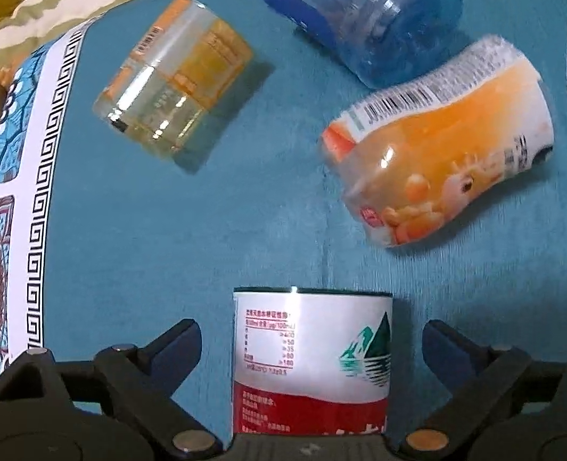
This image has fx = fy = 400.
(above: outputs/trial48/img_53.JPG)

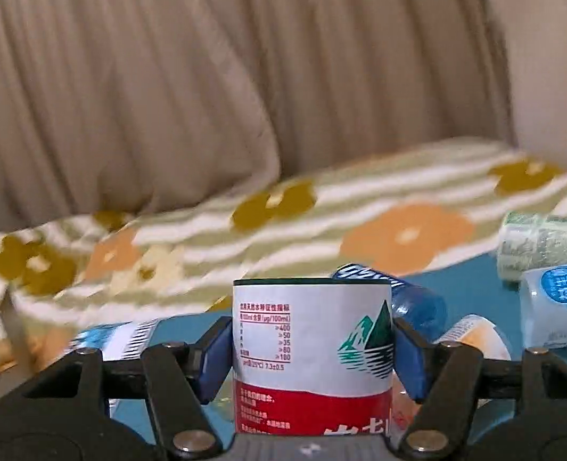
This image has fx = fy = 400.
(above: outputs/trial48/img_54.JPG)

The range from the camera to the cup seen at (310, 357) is 11cm.
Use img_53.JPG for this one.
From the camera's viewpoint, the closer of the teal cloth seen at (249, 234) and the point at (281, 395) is the point at (281, 395).
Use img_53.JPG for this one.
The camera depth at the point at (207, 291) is 21cm.
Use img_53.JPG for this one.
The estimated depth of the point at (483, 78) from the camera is 12cm.
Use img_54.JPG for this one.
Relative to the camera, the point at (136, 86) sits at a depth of 132cm.
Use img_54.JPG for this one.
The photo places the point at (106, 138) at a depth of 144cm.
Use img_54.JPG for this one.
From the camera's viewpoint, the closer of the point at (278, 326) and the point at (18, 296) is the point at (278, 326).
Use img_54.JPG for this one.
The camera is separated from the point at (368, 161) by 130cm.
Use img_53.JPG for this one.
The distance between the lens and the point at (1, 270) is 30cm.
